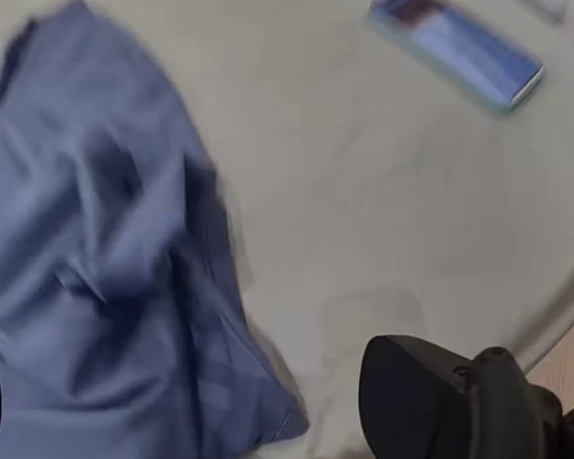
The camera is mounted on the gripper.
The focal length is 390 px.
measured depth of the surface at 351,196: 230 millimetres
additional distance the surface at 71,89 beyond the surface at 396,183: 49 millimetres
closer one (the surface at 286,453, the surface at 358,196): the surface at 286,453
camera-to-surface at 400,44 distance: 285 millimetres
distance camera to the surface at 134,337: 185 millimetres
